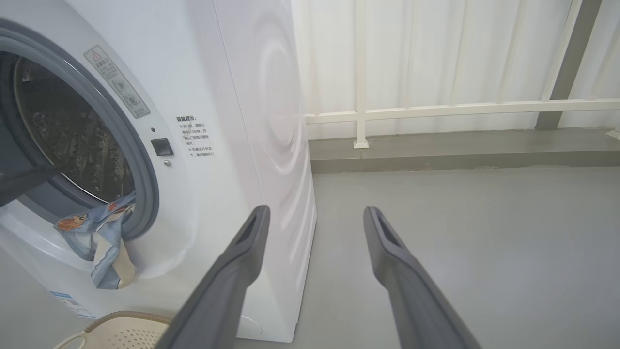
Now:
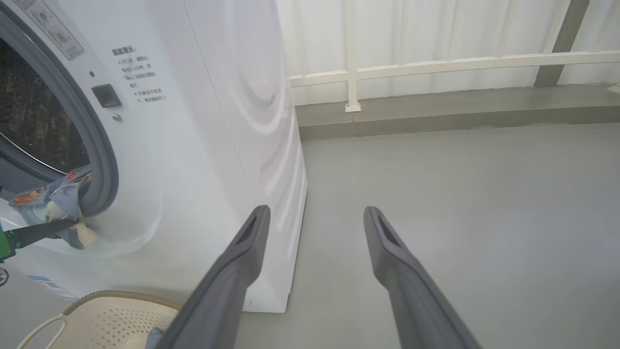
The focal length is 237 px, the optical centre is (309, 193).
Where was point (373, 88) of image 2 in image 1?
[381, 127]
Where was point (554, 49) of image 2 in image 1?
[552, 97]
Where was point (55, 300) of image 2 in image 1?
[73, 318]
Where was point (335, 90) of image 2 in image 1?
[344, 127]
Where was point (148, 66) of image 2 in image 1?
[204, 130]
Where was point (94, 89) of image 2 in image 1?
[152, 141]
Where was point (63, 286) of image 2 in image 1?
[83, 304]
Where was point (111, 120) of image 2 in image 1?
[162, 165]
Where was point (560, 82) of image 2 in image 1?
[560, 125]
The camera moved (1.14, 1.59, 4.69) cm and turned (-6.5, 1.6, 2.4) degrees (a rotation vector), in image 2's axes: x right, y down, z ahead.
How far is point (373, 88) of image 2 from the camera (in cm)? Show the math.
Same point in image 1: (381, 127)
Lens distortion: small
Without the rotation = (381, 127) rotated by (6.5, -1.6, -2.4) degrees = (373, 95)
Disparity in y = 95 - 88 = 7 px, too small to triangulate
Depth by eye ≈ 116.8 cm
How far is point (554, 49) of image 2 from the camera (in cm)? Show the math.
Same point in image 1: (552, 97)
Lens distortion: too large to triangulate
Depth by eye ≈ 90.6 cm
